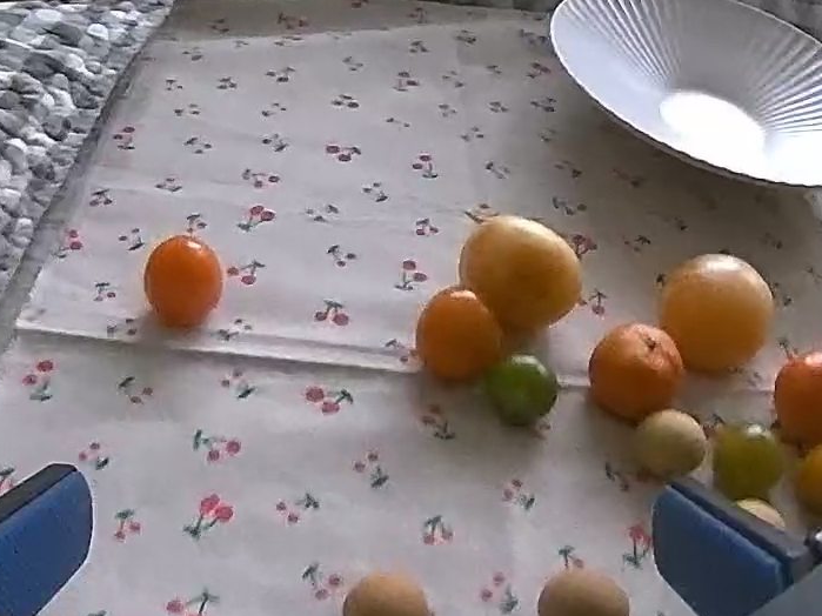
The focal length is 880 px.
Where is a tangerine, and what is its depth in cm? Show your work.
Pixel: (179, 272)
Edges: (183, 234), (183, 327)
Span in the image = 327 − 234 = 93 px
True span ≈ 3.7 cm
Depth = focal length × true span ÷ span in the image = 880 × 3.7 ÷ 93 = 35.0 cm
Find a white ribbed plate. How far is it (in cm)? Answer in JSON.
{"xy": [702, 75], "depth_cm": 51.8}
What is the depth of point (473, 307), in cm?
33.6
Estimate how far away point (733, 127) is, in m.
0.488
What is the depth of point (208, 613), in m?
0.263
